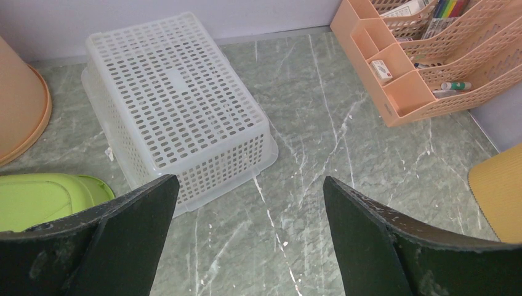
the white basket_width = 0.250 meters.
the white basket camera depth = 0.396 meters.
